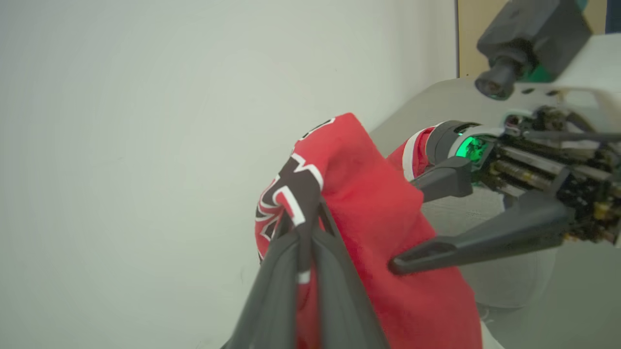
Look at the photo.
<question>Tell me the distance from the camera to pixel <212, 28>. [cm] Just the number.</question>
<answer>49.8</answer>
<question>Going by depth from the camera, is pixel <333, 40> the nearer one relative to pixel <105, 298>? Answer yes or no.</question>
<answer>No</answer>
<question>How far is pixel <159, 124> from where the picture was taken (cm)? Just the number.</question>
<answer>46.0</answer>
<question>Could you estimate how far pixel <103, 306> is from the camera (cm)? Just the number.</question>
<answer>43.0</answer>
<question>What's the camera depth reading for pixel <242, 168> (cm)? Just the number.</question>
<answer>60.4</answer>
<question>Tell me the distance from the camera to pixel <530, 314>. [cm] Just the number.</question>
<answer>44.1</answer>
